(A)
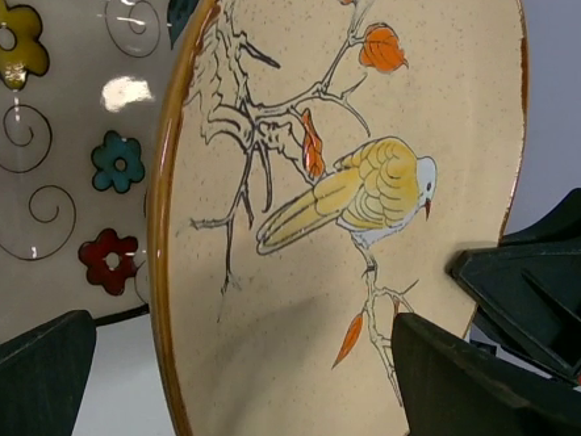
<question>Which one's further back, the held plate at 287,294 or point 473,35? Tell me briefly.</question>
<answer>Point 473,35, by depth.</answer>
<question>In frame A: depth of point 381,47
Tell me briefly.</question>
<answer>Approximately 0.166 m.</answer>
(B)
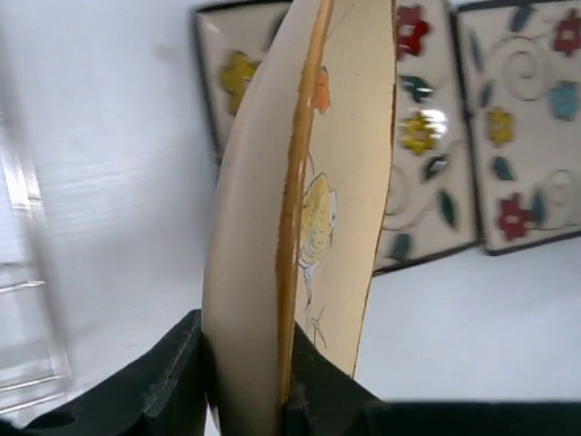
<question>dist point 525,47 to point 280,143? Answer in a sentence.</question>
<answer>That's roughly 0.437 m.</answer>
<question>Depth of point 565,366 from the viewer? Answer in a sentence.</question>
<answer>It's about 0.496 m away.</answer>
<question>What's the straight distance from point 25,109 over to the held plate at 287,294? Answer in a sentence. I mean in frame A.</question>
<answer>The distance is about 0.182 m.</answer>
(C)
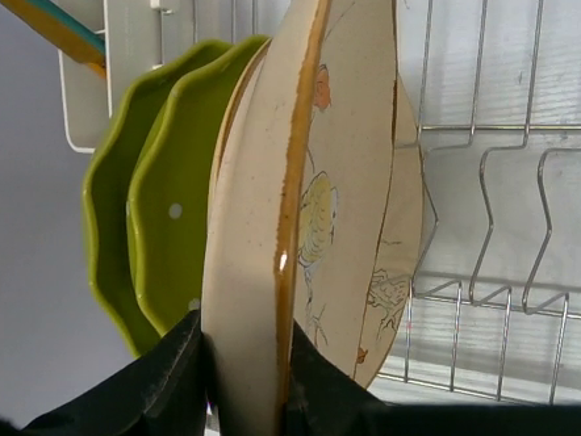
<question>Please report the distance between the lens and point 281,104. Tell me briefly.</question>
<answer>0.103 m, roughly.</answer>
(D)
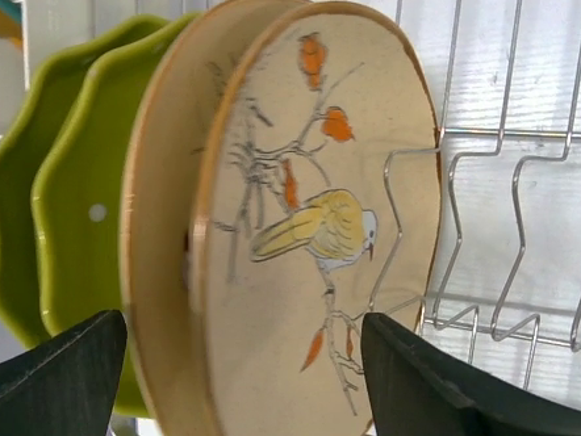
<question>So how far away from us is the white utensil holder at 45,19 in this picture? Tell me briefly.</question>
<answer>0.232 m or so.</answer>
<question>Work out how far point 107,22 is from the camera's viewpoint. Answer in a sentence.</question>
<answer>I'd estimate 0.261 m.</answer>
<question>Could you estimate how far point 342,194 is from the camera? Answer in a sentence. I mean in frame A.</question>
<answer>I'd say 0.167 m.</answer>
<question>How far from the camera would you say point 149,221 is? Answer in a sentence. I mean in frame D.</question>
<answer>The camera is 0.152 m from point 149,221.</answer>
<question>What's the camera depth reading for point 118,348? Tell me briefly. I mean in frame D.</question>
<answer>Somewhere near 0.143 m.</answer>
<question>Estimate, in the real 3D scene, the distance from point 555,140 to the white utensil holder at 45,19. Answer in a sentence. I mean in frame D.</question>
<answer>My estimate is 0.264 m.</answer>
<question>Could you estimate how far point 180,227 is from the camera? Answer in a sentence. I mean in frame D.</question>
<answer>Its depth is about 0.164 m.</answer>
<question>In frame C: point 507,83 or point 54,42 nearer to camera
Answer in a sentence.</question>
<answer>It's point 54,42.</answer>
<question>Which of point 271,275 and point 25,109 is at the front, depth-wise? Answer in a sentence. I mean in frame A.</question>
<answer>I'd say point 271,275.</answer>
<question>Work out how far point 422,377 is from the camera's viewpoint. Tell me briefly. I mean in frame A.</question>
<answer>0.120 m.</answer>
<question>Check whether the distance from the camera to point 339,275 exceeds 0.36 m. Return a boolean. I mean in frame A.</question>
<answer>False</answer>
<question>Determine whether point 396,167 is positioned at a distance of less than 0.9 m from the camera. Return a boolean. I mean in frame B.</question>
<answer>True</answer>
